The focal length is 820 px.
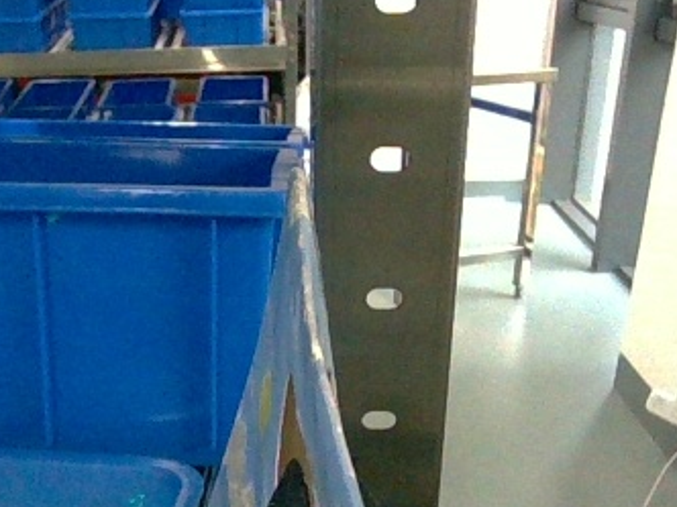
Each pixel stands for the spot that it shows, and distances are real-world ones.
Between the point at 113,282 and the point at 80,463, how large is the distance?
10.5 cm

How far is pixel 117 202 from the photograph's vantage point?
43.4 cm

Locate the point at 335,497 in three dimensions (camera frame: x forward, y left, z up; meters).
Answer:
(0.085, 0.000, -0.026)

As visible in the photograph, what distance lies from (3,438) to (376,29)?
1.113ft

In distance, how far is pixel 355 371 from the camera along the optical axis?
0.962 ft

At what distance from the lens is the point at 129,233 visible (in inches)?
17.44

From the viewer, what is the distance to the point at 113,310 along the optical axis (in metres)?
0.453

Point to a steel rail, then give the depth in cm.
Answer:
[396,198], 27.0 cm

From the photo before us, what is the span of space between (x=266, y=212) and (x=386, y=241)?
17.1 cm

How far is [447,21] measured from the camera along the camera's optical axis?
33.6cm

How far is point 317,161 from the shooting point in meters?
0.279

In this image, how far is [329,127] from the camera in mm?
262

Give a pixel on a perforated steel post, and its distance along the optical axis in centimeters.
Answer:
(392,98), 26.1 centimeters

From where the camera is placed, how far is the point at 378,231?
274 mm

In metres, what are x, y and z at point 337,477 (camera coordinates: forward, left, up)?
(0.086, 0.000, -0.024)

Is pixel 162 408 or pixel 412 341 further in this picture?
pixel 162 408

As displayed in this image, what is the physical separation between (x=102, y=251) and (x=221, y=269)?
0.067m
